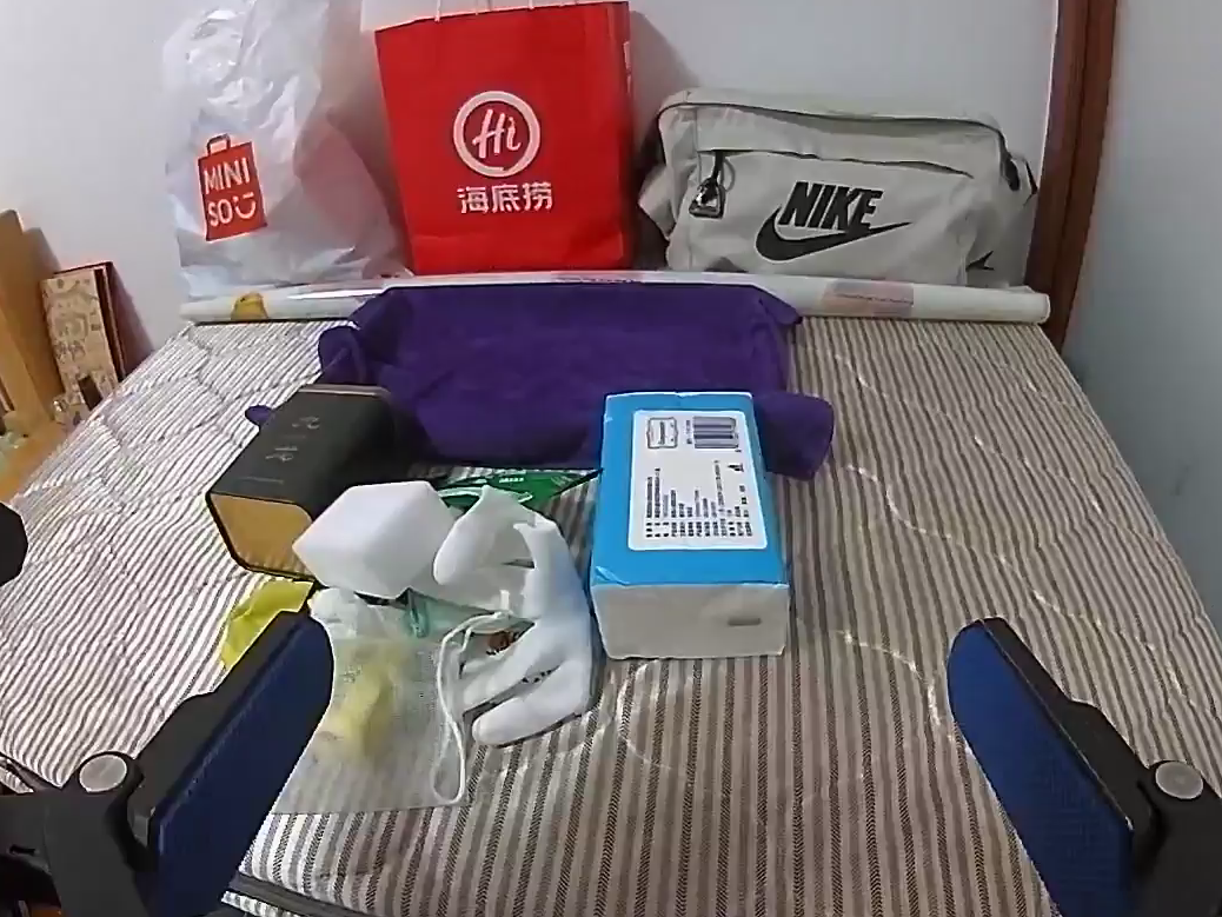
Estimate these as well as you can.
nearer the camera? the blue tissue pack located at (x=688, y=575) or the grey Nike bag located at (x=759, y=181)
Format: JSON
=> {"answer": "blue tissue pack"}
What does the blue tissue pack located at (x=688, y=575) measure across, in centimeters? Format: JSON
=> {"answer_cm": 8.9}
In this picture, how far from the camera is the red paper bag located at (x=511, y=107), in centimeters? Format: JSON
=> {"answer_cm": 63.0}
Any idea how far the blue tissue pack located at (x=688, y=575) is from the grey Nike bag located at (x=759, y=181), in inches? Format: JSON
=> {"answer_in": 17.1}
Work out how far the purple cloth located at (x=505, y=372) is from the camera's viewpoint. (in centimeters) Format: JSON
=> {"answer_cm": 57.4}
